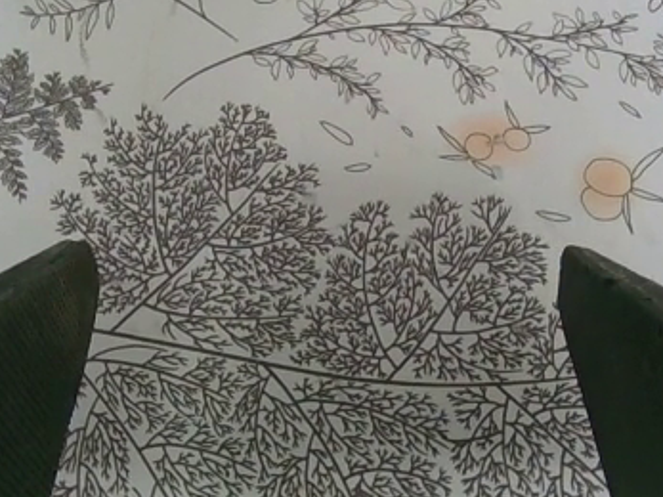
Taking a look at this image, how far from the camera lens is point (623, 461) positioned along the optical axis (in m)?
0.120

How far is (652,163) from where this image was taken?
17.4 centimetres

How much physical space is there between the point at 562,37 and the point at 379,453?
106 millimetres

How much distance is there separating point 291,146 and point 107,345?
6.1 centimetres

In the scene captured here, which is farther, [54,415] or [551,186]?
[551,186]

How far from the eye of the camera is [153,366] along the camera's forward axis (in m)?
0.168

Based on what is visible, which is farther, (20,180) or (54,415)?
(20,180)

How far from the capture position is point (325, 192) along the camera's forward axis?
0.173 metres

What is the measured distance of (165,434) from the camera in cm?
16.6

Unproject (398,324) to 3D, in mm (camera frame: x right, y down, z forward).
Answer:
(15, 16, 169)

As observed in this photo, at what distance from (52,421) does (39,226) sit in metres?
0.058

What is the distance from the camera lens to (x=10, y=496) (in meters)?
0.114

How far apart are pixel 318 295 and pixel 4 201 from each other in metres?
0.076

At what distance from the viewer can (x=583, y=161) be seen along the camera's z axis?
174 millimetres

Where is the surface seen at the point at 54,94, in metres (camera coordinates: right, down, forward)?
(-0.067, -0.037, 0.176)

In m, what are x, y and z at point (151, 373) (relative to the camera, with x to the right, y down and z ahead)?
(-0.040, 0.027, 0.168)

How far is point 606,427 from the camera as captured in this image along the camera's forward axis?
12.6 cm

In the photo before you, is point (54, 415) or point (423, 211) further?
point (423, 211)

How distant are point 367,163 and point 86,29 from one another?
0.077m

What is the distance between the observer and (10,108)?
0.576 ft

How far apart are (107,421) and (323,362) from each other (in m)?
0.049
